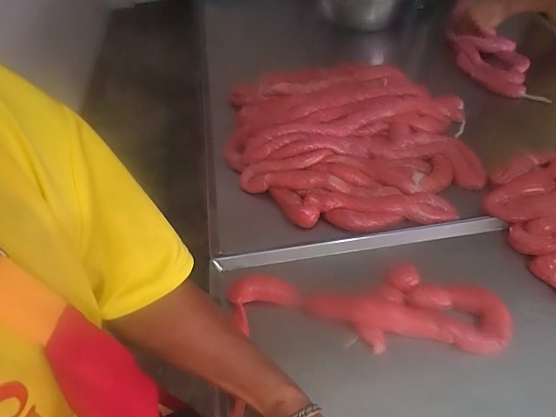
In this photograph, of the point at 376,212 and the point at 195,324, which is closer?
the point at 195,324

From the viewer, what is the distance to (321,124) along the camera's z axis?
70.6 cm

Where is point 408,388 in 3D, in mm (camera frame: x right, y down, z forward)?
(162, 223, 445)

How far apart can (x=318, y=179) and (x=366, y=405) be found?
0.366 meters

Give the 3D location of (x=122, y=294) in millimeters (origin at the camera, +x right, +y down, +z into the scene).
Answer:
(-145, 81, 335)

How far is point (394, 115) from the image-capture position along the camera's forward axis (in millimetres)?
736

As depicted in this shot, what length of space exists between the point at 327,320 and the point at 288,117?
408mm

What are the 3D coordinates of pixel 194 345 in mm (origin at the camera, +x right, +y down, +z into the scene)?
(-86, 140, 367)

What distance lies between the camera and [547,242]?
541mm

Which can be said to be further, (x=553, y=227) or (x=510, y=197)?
(x=510, y=197)

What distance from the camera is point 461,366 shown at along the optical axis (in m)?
0.456

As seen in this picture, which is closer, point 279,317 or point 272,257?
point 279,317

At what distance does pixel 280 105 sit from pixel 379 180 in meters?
0.274

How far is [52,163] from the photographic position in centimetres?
24.0

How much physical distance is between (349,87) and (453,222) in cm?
37.9

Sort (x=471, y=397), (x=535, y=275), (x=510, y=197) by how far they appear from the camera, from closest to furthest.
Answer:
(x=471, y=397)
(x=535, y=275)
(x=510, y=197)

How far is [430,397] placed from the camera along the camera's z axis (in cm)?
43.9

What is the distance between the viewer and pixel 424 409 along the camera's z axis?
0.430 meters

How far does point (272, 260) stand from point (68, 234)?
35.2 cm

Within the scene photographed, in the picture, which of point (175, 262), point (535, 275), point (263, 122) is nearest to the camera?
point (175, 262)

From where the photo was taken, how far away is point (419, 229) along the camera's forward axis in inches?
23.32

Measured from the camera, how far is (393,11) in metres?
1.217
